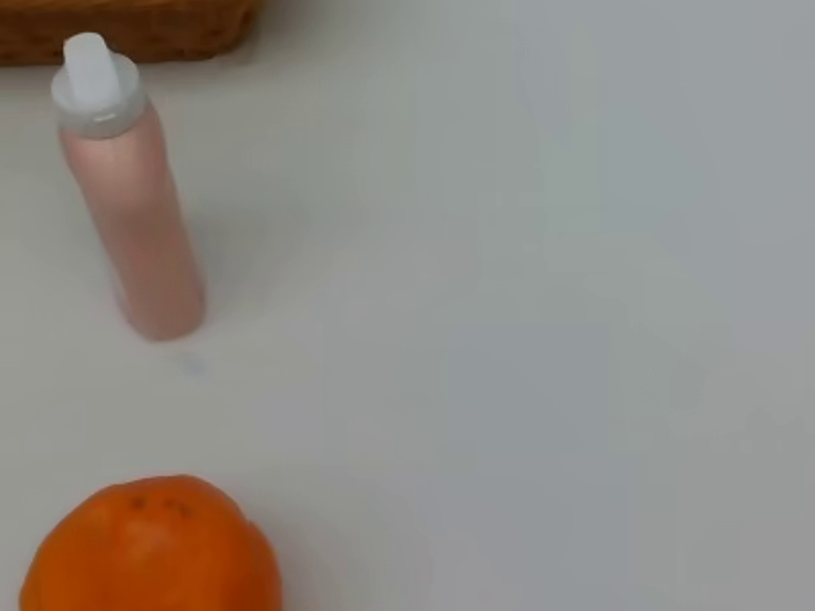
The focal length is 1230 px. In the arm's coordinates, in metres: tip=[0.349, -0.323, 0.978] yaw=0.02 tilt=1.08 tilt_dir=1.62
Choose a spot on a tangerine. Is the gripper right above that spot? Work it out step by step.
Tangerine: pixel (150, 565)
Spot straight below the gripper: below the picture
Offset right in the picture ~ -0.071 m
Offset up in the picture ~ 0.079 m
Picture right, in the arm's axes = (cos(yaw), sin(yaw)) = (cos(0.02), sin(0.02)) = (1.000, 0.020)
Picture up, in the arm's axes = (-sin(yaw), cos(yaw)) = (-0.020, 1.000)
Move = offset right * picture right + offset up * picture up = -0.071 * (1.000, 0.020) + 0.079 * (-0.020, 1.000) = (-0.073, 0.078) m
Goal = tip + move = (0.349, -0.323) + (-0.073, 0.078) = (0.276, -0.245) m
Distance to move = sqrt((-0.073)**2 + 0.078**2) = 0.107 m
Lined up (within 0.02 m)? 0.107 >= 0.02, so no
